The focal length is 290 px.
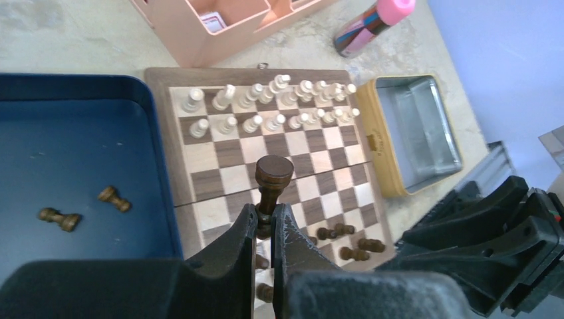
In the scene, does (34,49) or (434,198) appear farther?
(434,198)

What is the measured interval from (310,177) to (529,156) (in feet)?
2.053

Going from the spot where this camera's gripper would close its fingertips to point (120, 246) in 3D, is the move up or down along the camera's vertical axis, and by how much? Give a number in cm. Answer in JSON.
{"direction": "down", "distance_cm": 5.3}

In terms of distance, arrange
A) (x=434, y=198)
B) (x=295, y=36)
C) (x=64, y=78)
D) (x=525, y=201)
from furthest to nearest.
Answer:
(x=434, y=198) > (x=295, y=36) > (x=525, y=201) > (x=64, y=78)

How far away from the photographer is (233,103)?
12.85 inches

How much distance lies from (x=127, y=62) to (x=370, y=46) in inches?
15.94

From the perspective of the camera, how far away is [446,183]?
562mm

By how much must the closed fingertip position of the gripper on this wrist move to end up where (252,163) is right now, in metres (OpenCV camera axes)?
(-0.031, -0.023, 0.175)

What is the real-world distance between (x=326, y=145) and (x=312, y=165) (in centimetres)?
3.7

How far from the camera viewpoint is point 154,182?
28.8 centimetres

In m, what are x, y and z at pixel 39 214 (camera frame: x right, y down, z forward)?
(-0.206, 0.043, 0.235)

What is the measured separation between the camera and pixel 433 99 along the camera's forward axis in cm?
52.0

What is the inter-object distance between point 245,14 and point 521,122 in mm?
680

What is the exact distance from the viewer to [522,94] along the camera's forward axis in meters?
0.632

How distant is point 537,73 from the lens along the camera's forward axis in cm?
59.9

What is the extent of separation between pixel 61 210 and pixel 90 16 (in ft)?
0.641

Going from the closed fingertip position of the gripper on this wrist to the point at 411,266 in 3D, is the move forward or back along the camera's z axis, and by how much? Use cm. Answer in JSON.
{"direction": "forward", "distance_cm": 12.2}

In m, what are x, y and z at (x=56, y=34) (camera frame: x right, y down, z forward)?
(-0.220, -0.122, 0.270)

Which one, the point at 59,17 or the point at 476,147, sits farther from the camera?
the point at 476,147

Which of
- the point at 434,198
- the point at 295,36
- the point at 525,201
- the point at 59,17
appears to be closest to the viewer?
the point at 525,201

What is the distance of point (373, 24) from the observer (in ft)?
1.327

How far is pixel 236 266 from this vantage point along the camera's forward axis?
0.072 meters

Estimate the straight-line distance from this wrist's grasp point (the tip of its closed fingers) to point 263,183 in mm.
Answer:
27

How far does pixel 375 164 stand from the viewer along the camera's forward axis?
435mm

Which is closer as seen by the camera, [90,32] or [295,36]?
[90,32]

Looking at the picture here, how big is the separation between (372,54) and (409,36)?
0.145 m

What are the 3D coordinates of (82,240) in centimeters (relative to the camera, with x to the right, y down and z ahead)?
(-17.9, 6.9, 24.9)
